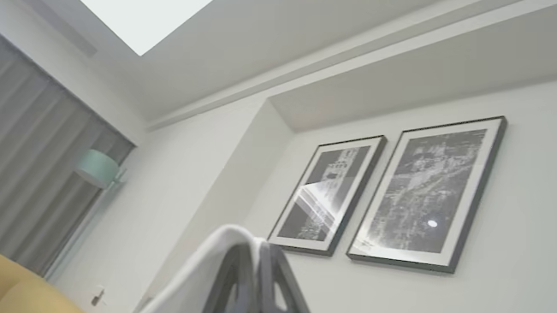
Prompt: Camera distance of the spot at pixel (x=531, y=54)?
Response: Approximately 1.5 metres.

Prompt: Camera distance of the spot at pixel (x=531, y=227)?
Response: Approximately 1.2 metres.

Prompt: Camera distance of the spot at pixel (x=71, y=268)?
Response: Approximately 2.9 metres.

